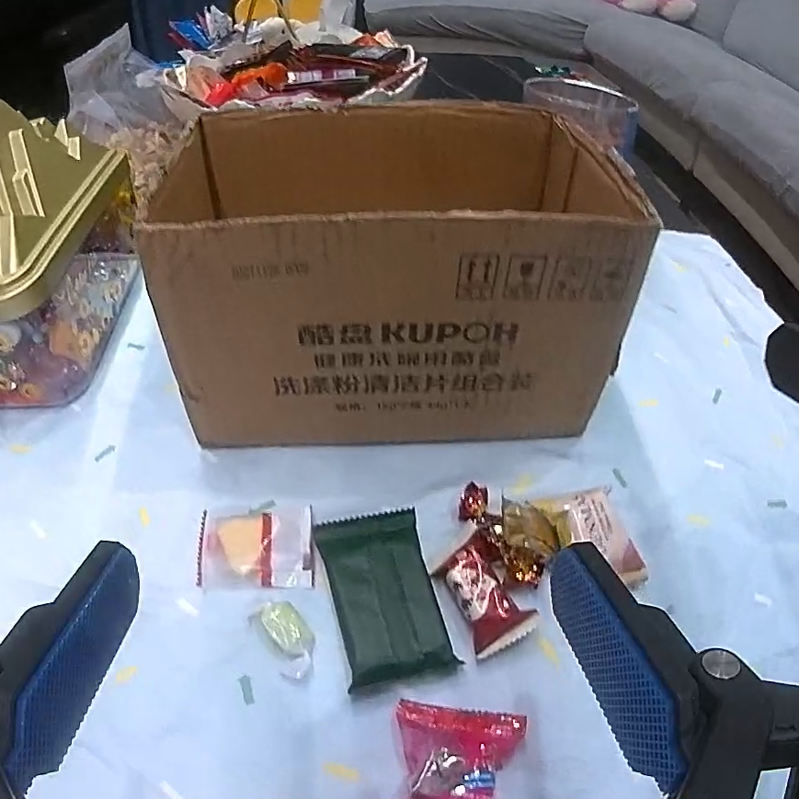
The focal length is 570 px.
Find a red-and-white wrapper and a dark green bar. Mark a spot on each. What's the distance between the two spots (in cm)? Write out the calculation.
Red-and-white wrapper: pixel (480, 591), depth ≈ 24.3 cm
Dark green bar: pixel (385, 600), depth ≈ 25.2 cm
Gap across the image ≈ 4.3 cm
Depth gap = 25.2 - 24.3 = 0.9 cm
Straight-line distance = sqrt(gap across the image^2 + depth gap^2) = sqrt(4.3^2 + 0.9^2) = 4.4 cm
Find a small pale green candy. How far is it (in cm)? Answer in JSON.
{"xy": [281, 628], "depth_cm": 24.4}
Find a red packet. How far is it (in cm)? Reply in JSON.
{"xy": [443, 785], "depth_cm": 17.8}
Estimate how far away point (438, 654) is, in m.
0.233
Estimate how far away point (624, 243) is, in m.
0.216
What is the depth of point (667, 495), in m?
0.289
